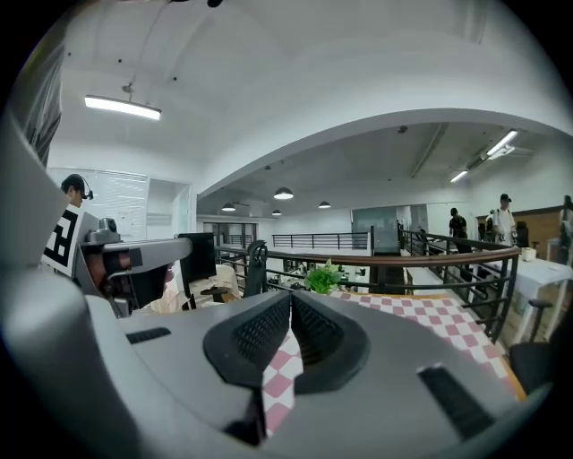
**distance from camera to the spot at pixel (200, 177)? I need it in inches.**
Approximately 108.1 in

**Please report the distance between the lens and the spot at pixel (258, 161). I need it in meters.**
Approximately 1.673 m

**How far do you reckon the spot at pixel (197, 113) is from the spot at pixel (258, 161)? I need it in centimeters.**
Approximately 210.7 cm

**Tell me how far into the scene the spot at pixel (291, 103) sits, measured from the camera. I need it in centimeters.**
Approximately 131.9 cm

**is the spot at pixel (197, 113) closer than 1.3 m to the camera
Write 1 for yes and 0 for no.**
0

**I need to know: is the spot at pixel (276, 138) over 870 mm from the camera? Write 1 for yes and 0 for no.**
1

